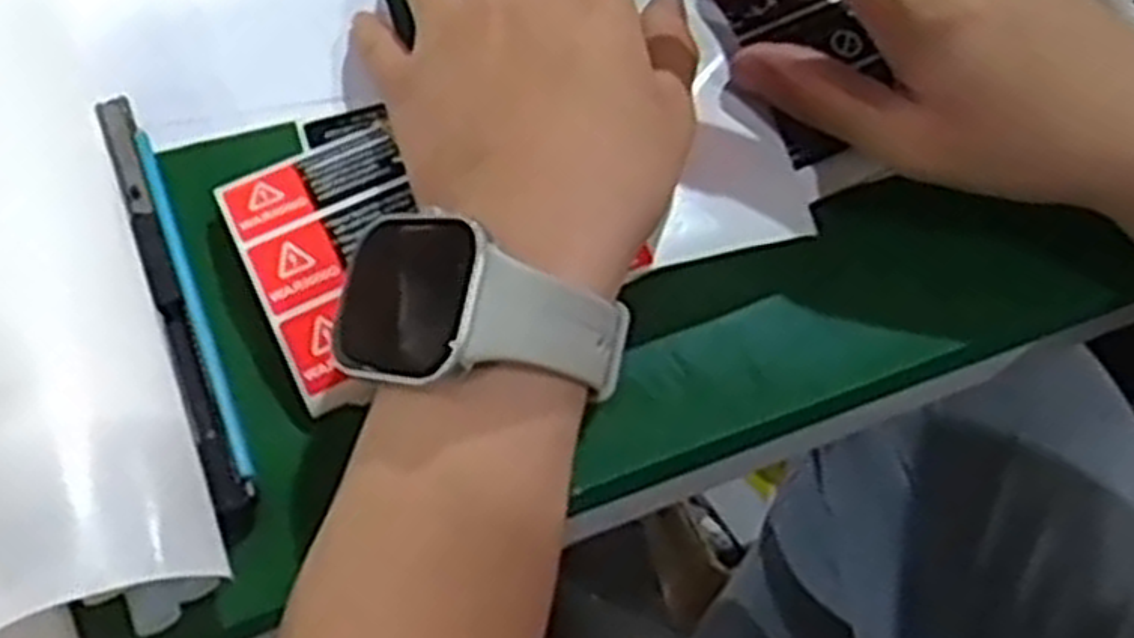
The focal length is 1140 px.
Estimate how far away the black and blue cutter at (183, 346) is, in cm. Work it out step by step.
Opposite edges: (115, 97), (247, 534)
Physical size parallel to the image plane: about 13.0 cm
Size in the image = sqrt((247 - 115)^2 + (534 - 97)^2) = 457 px
Distance from the camera = focal length * physical size / size in the image = 1140 * 13.0 / 457 = 32.4 cm
